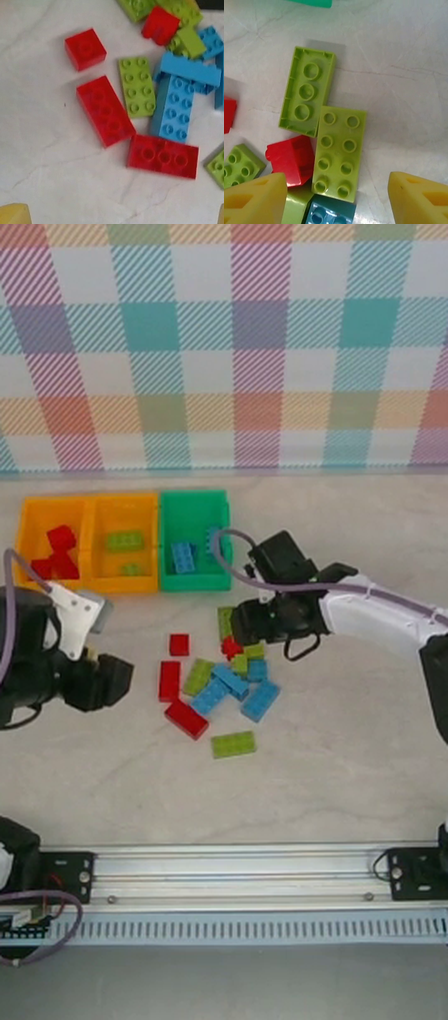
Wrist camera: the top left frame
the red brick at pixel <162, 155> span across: 0.031 m
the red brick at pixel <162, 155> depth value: 0.292 m
